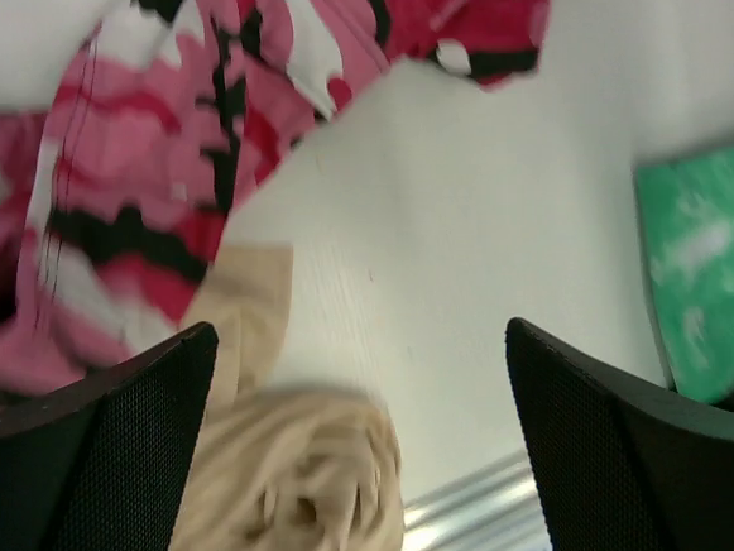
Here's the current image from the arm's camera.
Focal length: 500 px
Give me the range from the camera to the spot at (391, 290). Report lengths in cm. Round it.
The range from the camera to the spot at (391, 290) is 41 centimetres.
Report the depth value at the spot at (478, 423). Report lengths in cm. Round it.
The z-distance from the camera to the spot at (478, 423) is 45 centimetres.
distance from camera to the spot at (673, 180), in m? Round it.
The spot at (673, 180) has a depth from the camera of 0.46 metres.
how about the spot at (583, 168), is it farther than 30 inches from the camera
No
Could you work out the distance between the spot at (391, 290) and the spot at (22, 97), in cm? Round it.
Measured in 3D, the distance from the spot at (391, 290) to the spot at (22, 97) is 29 centimetres.
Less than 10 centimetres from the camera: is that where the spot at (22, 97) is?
No
